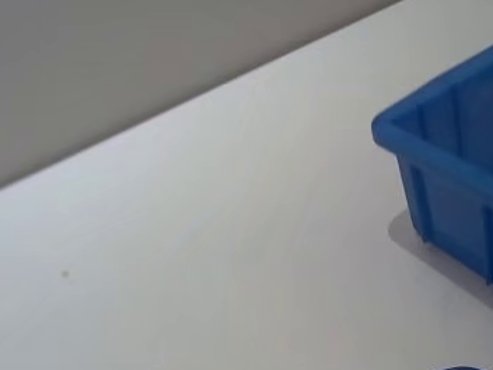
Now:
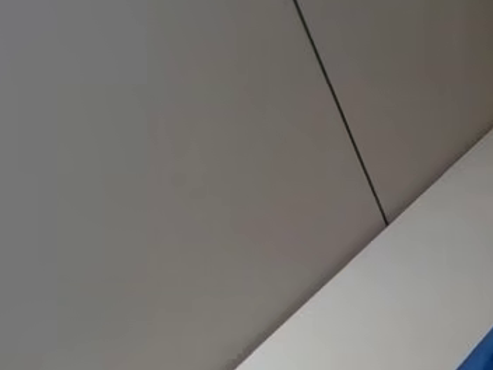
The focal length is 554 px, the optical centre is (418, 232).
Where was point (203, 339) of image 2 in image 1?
[282, 7]
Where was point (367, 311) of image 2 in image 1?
[440, 28]
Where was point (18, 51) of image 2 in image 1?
out of view
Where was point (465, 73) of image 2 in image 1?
out of view
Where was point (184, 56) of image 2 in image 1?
out of view
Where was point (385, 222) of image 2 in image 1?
out of view
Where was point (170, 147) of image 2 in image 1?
out of view
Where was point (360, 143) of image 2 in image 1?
out of view
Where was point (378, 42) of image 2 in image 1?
out of view
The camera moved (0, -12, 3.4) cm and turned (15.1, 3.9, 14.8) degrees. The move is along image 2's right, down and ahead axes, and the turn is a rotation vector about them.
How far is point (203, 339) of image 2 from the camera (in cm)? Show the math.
Match in image 1: (282, 7)
Lens distortion: small
Corrected for the turn = (282, 7) rotated by (-15.1, -3.9, -14.8) degrees = (218, 204)
Shift in y = 204 − 339 = -135 px
Pixels from centre = 204 − 232 = -28 px
Depth = (focal length × move down − pixels from centre × move ahead) ÷ shift = (554 × (-12) − (-28) × 3.4) ÷ (-135) = (-6648 − (-95.2)) ÷ (-135) = -6552.8 ÷ (-135) = 48.5 cm
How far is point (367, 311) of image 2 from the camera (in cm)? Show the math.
Match in image 1: (440, 28)
Lens distortion: small
Corrected for the turn = (440, 28) rotated by (-15.1, -3.9, -14.8) degrees = (371, 186)
Shift in y = 186 − 311 = -125 px
Pixels from centre = 186 − 232 = -46 px
Depth = (focal length × move down − pixels from centre × move ahead) ÷ shift = (554 × (-12) − (-46) × 3.4) ÷ (-125) = (-6648 − (-156.4)) ÷ (-125) = -6491.6 ÷ (-125) = 51.9 cm
